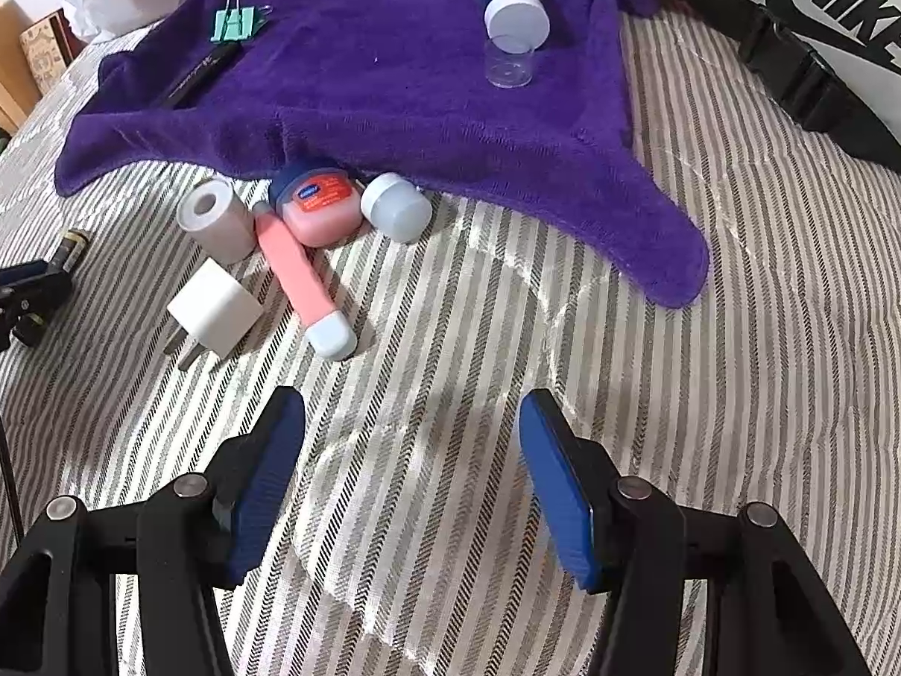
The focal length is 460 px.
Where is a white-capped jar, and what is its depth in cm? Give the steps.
Pixel: (395, 206)
Endpoints: (366, 187), (425, 229)
Span in pixels = sqrt((425 - 366)**2 + (229 - 187)**2) = 72 px
Real span ~ 2.9 cm
Depth = focal length * real span / span in pixels = 460 * 2.9 / 72 = 18.5 cm
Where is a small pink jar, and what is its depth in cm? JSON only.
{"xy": [318, 210], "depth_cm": 18.3}
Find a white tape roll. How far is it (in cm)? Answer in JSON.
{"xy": [213, 216], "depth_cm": 17.8}
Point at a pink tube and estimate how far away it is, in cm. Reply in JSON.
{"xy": [298, 281], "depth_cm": 17.9}
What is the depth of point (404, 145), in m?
0.179
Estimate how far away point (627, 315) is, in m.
0.161
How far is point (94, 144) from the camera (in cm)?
23.7
